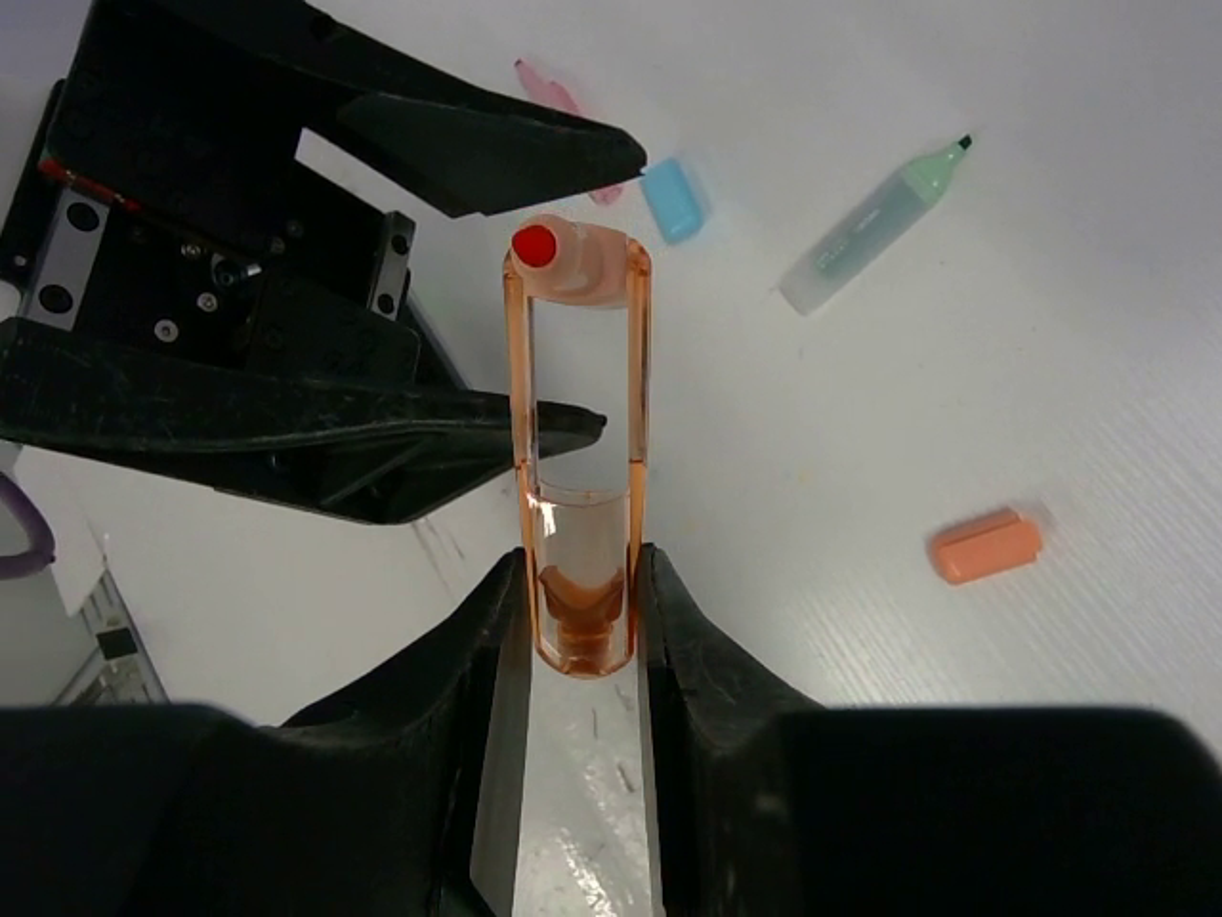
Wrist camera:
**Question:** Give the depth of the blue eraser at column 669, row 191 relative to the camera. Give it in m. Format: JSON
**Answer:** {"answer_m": 0.398}

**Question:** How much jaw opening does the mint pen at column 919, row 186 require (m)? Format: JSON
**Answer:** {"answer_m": 0.024}

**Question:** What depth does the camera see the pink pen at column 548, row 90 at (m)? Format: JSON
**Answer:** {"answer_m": 0.446}

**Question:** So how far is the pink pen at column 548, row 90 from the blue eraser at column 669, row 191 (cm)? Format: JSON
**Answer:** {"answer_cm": 11.4}

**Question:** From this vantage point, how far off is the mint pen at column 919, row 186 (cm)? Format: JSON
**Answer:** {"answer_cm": 33.7}

